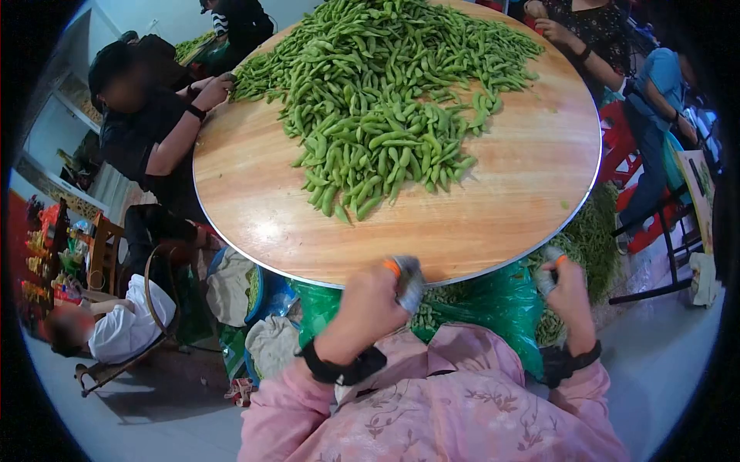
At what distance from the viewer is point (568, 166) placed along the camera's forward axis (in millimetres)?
306

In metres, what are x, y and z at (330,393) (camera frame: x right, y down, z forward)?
(-0.049, 0.211, 0.243)

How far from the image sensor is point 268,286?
109.9 cm

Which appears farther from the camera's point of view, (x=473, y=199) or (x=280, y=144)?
(x=280, y=144)

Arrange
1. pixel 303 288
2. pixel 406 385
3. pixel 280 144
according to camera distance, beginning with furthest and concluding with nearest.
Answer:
pixel 303 288
pixel 280 144
pixel 406 385

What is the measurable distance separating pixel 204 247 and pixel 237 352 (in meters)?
0.79

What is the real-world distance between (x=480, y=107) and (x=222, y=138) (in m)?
0.60

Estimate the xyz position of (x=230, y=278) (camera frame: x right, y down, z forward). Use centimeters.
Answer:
(-71.4, 26.8, 105.5)

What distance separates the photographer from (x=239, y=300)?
981mm

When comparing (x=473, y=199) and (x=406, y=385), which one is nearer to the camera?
(x=406, y=385)

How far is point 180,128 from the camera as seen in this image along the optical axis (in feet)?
1.54

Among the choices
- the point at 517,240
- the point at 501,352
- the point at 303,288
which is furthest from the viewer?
the point at 303,288

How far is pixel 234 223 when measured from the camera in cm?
39.6

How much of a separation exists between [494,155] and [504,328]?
33.5cm

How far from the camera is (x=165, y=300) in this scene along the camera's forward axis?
730 millimetres

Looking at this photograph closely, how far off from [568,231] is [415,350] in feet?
2.82

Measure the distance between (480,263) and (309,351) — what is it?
243 mm

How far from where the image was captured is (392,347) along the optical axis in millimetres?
407

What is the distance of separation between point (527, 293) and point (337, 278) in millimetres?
419

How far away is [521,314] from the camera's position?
0.41m

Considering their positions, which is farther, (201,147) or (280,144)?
(201,147)

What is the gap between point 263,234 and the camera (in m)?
0.37

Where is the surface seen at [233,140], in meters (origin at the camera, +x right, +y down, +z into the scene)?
(-0.329, -0.211, 0.482)
